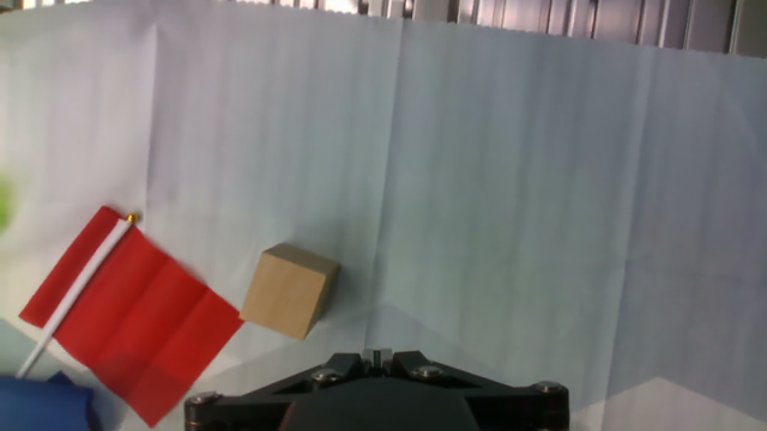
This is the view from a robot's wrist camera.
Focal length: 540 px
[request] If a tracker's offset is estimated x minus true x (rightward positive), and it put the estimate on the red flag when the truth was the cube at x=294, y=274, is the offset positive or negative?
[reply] Negative
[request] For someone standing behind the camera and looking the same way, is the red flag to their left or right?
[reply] Left
